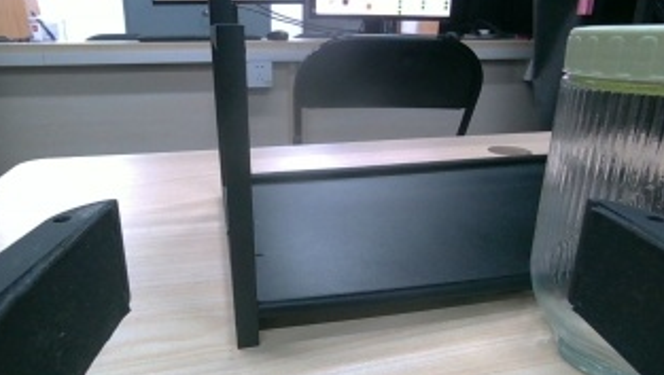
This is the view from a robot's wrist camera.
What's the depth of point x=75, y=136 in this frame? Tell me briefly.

Approximately 1.43 m.

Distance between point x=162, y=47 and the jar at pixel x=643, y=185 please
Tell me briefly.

Approximately 1.48 m.

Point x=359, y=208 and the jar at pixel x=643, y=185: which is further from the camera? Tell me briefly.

The farther one is point x=359, y=208.

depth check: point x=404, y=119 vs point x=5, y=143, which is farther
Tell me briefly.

Point x=404, y=119 sits farther back.

